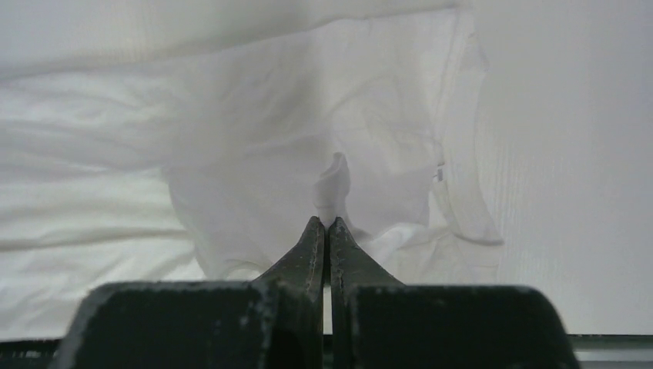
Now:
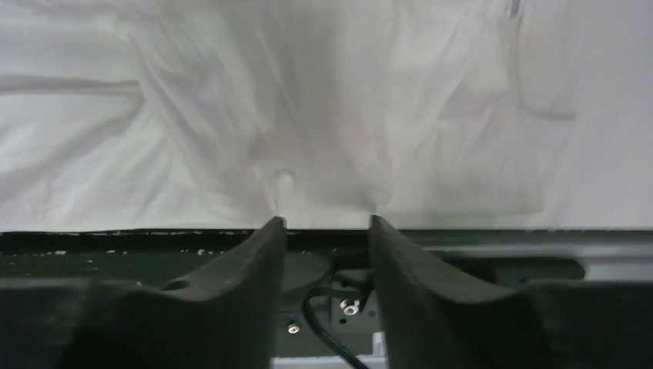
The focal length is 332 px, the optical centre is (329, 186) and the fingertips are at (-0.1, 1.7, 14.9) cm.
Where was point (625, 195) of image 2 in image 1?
[566, 303]
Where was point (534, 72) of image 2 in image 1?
[463, 213]
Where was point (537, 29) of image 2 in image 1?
[458, 187]
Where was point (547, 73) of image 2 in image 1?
[473, 213]
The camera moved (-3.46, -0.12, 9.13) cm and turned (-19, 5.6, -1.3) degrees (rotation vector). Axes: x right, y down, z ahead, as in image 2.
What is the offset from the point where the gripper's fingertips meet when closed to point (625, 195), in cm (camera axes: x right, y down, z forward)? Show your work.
In image 1: (566, 303)
Lens distortion: small
Corrected for the turn = (566, 303) rotated by (19, -5.6, 1.3) degrees = (507, 189)
Disparity in x = 507 − 625 = -118 px
Pixels from centre = 507 − 329 = 178 px
Depth = (focal length × move right − pixels from centre × move ahead) / disparity = (332 × (-3.46) − 178 × 9.13) / (-118) = (-1148.72 − 1625.14) / (-118) = -2773.86 / (-118) = 23.5 cm
Right of the camera ≈ 21.3 cm
Down from the camera ≈ 0.7 cm
From the fingertips = (right, down, depth) − fingertips = (21.3, 0.7, 23.5) − (-0.1, 1.7, 14.9) = (21.4, -1.0, 8.6) cm
Between the fingers? no
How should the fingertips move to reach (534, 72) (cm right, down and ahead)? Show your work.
In image 1: (463, 213)
Lens distortion: small
Corrected for the turn = (463, 213) rotated by (19, -5.6, 1.3) degrees = (430, 105)
Disparity in x = 430 − 534 = -104 px
Pixels from centre = 430 − 329 = 101 px
Depth = (focal length × move right − pixels from centre × move ahead) / disparity = (332 × (-3.46) − 101 × 9.13) / (-104) = (-1148.72 − 922.13) / (-104) = -2070.85 / (-104) = 19.9 cm
Right of the camera ≈ 12.5 cm
Down from the camera ≈ -6.9 cm
From the fingertips = (right, down, depth) − fingertips = (12.5, -6.9, 19.9) − (-0.1, 1.7, 14.9) = (12.6, -8.6, 5.0) cm
Between the fingers? no
